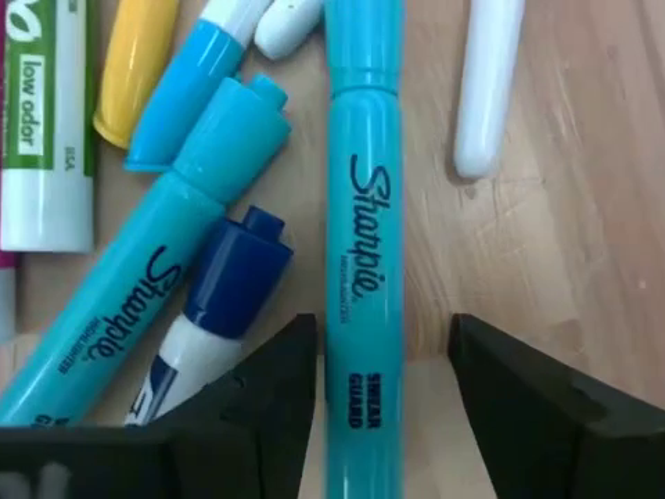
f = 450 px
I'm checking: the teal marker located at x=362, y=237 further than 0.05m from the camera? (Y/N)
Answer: Y
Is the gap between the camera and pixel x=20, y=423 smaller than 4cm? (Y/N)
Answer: N
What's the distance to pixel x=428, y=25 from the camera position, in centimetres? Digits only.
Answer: 10
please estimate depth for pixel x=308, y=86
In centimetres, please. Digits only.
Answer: 10
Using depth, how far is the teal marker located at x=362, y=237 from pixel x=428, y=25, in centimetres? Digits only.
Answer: 5
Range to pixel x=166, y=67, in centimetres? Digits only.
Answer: 10
